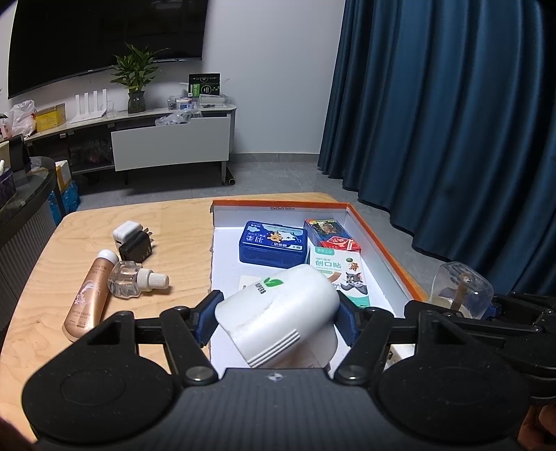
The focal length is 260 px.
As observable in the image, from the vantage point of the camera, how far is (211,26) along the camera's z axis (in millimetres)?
1159

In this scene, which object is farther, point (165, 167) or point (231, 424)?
point (165, 167)

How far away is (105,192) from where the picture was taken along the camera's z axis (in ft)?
4.18

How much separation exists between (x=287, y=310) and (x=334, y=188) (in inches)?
62.17

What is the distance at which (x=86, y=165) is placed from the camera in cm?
113.2

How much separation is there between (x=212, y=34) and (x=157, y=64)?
0.39 m

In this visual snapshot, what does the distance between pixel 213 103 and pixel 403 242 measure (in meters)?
1.27

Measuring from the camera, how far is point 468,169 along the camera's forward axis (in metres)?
0.82

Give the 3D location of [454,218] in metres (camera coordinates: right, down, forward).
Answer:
(0.775, -0.084, 0.945)

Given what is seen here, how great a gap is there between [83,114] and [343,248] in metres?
1.67

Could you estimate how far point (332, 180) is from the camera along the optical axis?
1.71 meters

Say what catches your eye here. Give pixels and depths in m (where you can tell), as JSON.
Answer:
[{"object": "blue tin", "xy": [273, 243], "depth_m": 0.335}, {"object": "plaster box", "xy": [342, 274], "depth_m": 0.299}, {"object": "orange-rimmed white box", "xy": [382, 243]}, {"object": "rose-gold tube", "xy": [88, 295], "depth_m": 0.233}, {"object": "white plastic plug-in heater", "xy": [288, 302], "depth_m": 0.108}, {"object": "clear refill bottle", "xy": [135, 283]}]

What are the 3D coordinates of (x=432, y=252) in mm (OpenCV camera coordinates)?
(760, 77, 1112)

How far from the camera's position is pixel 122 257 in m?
0.30

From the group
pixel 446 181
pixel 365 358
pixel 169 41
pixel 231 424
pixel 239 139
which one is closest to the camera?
pixel 231 424

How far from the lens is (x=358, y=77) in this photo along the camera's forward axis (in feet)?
4.39

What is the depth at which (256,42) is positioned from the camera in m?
1.30

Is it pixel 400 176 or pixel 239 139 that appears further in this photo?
pixel 239 139
